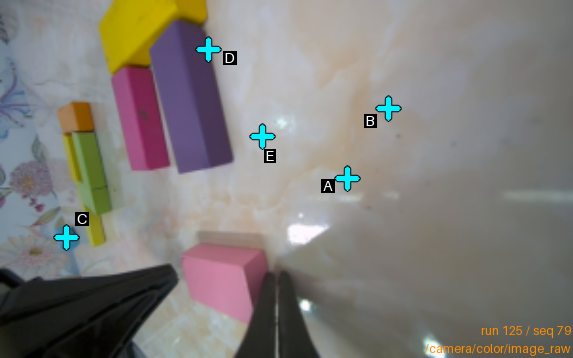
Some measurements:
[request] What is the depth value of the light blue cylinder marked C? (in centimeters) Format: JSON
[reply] {"answer_cm": 43.6}
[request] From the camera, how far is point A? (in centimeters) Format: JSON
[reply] {"answer_cm": 7.2}
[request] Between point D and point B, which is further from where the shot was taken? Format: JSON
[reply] {"answer": "point D"}
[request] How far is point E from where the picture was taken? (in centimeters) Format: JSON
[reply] {"answer_cm": 9.0}
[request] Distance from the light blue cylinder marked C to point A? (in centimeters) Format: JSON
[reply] {"answer_cm": 62.5}
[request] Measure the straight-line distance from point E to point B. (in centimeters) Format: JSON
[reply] {"answer_cm": 5.1}
